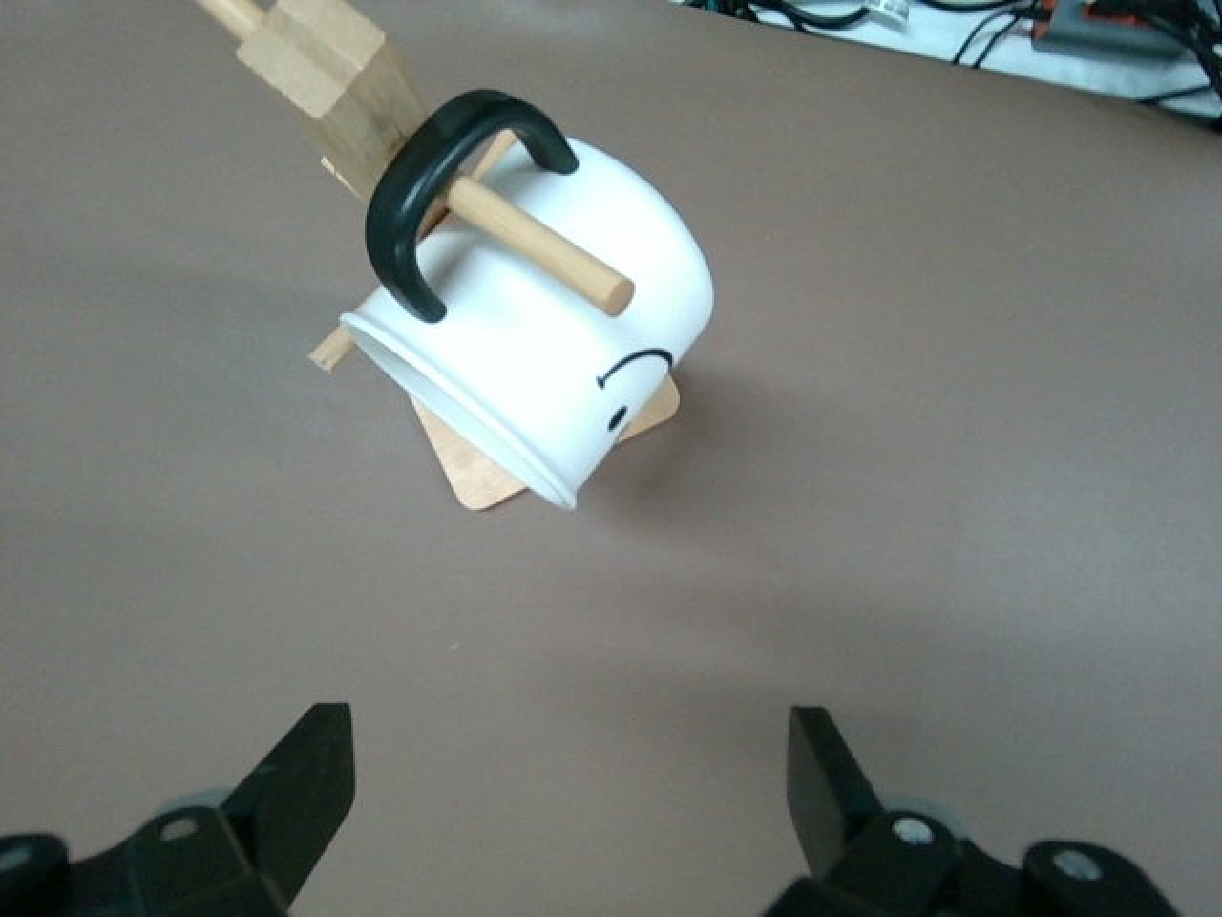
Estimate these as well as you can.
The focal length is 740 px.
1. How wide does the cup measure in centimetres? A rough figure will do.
The cup: about 10 centimetres.
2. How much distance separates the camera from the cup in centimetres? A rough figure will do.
Looks like 21 centimetres.
